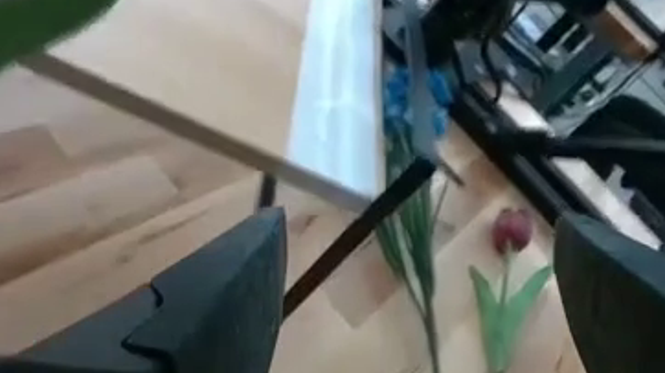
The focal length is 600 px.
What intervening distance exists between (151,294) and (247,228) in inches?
1.04

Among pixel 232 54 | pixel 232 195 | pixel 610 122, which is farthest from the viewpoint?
pixel 610 122

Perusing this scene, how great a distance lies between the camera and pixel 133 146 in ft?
1.321

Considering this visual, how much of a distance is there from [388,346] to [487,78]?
413mm

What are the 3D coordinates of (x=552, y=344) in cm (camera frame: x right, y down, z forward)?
(18.9, 13.5, 50.9)

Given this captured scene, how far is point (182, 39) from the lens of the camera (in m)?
0.261

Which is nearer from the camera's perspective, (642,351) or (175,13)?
(642,351)

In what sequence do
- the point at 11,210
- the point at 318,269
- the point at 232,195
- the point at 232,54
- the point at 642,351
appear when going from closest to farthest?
the point at 642,351 < the point at 232,54 < the point at 318,269 < the point at 11,210 < the point at 232,195

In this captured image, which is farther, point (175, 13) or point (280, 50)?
point (280, 50)

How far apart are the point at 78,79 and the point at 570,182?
0.577 meters

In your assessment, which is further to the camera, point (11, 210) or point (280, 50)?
point (11, 210)

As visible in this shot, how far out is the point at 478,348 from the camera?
45.8 cm

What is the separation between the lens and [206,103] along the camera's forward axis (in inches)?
9.67

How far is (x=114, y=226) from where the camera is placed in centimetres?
36.1

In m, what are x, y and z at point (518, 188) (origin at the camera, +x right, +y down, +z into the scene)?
(0.202, 0.002, 0.633)

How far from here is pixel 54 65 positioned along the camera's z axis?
22.0 centimetres

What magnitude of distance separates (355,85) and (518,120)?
459mm

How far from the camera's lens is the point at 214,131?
24.0 centimetres

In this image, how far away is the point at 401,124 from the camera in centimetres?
47.8

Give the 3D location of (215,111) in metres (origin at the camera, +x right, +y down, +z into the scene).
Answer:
(-0.047, -0.031, 0.246)

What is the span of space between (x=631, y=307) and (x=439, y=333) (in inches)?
14.90

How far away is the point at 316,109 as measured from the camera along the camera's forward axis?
281 millimetres

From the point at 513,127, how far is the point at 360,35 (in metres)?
0.347
